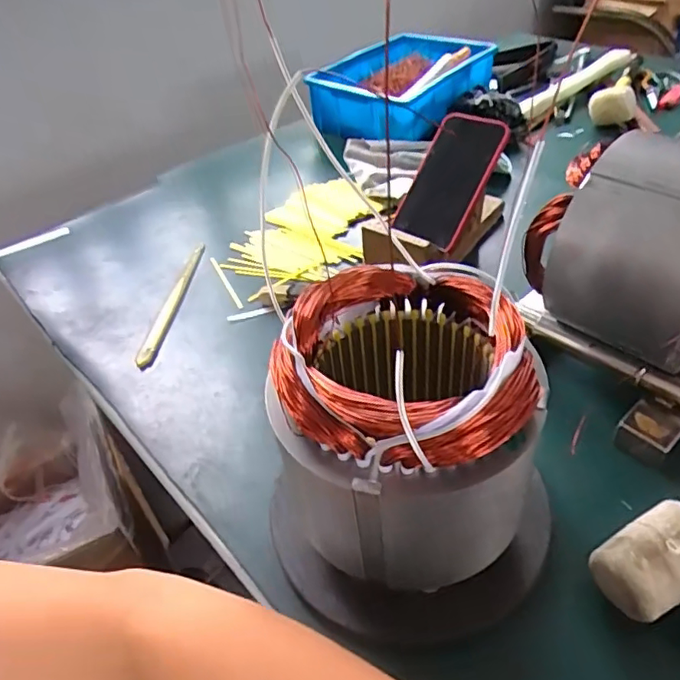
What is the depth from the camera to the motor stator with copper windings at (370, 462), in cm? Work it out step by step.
Edge pixels: (391, 265), (391, 639)
True size across the view ~ 22.6 cm
Apparent size = 639 - 265 = 374 px
Focal length ~ 570 px
Distance from the camera = focal length * true size / apparent size = 570 * 22.6 / 374 = 34.4 cm
